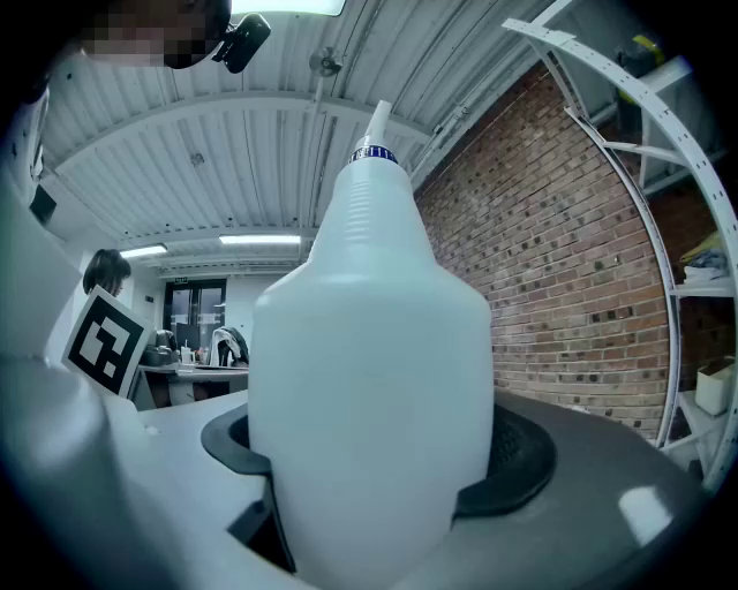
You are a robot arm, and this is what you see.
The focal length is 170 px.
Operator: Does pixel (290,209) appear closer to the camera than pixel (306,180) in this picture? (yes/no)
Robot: no
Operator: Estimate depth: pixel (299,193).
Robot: 1.93 metres
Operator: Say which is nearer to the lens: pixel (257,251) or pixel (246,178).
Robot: pixel (246,178)
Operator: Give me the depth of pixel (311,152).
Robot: 1.42 metres
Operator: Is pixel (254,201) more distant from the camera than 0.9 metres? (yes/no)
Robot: yes
